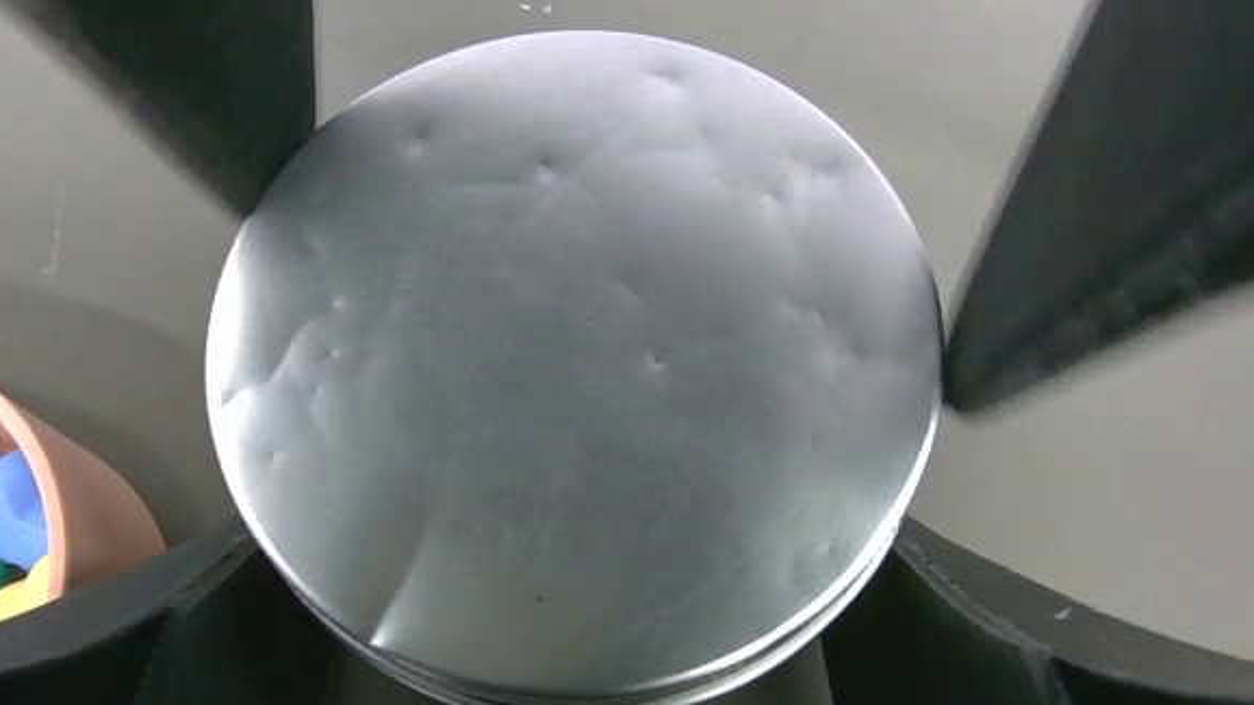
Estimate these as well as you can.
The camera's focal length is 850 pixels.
How wide should I open the fingers to get around the dented silver lid?
8 centimetres
